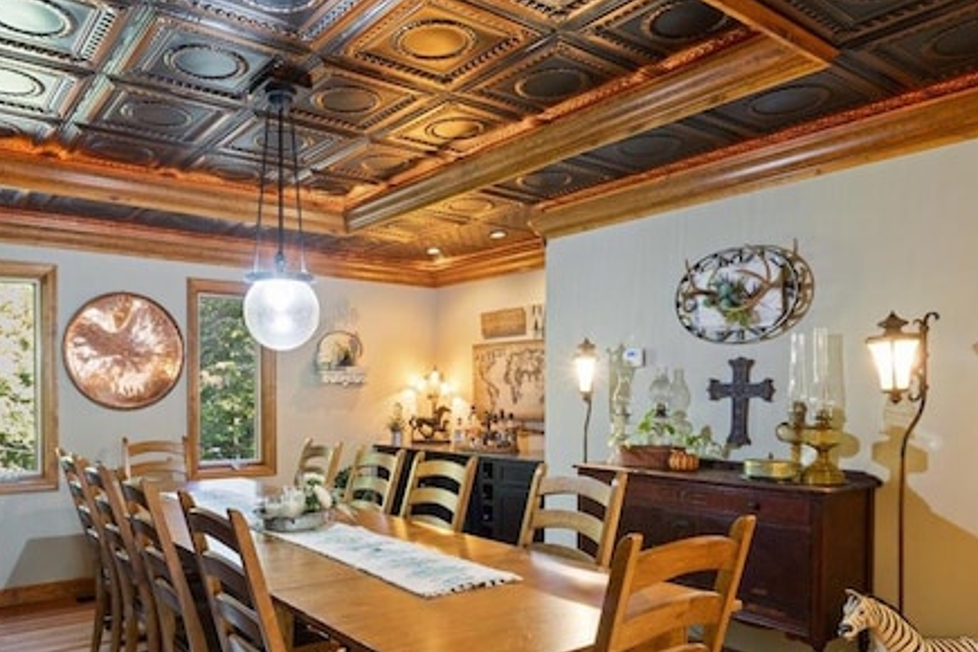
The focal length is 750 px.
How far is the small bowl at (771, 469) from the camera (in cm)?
323.0
